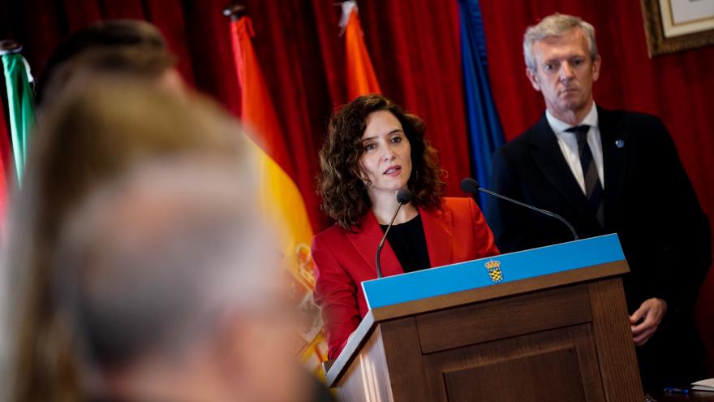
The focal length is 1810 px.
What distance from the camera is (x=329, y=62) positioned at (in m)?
9.61

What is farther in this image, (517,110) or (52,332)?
(517,110)

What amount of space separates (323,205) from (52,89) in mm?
6250

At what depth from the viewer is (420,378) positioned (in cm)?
468

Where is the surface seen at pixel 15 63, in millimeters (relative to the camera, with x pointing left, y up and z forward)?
(1596, 641, 8445)

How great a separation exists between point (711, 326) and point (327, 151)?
3.18 metres

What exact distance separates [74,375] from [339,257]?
5.88 meters

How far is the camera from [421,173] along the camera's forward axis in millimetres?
7344

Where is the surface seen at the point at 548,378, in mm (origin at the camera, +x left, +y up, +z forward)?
(-504, -466, 4762)

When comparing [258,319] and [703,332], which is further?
[703,332]

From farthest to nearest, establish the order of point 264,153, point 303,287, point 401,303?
point 264,153 > point 303,287 > point 401,303

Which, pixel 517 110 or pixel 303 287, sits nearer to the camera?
pixel 303 287

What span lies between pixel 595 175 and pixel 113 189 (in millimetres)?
7074

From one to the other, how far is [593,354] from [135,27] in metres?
3.44

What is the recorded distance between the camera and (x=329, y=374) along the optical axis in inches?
239

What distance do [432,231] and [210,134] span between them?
5.97 metres

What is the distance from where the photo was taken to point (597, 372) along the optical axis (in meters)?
4.80

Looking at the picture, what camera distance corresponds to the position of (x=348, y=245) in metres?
6.77

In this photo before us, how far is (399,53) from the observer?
32.4ft

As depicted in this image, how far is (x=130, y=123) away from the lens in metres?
0.82

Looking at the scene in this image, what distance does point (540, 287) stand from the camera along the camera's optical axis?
16.0 feet

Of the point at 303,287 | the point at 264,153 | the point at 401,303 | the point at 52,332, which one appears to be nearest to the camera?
the point at 52,332

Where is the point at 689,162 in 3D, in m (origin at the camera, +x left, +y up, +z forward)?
(-1.83, 0.21, 9.96)
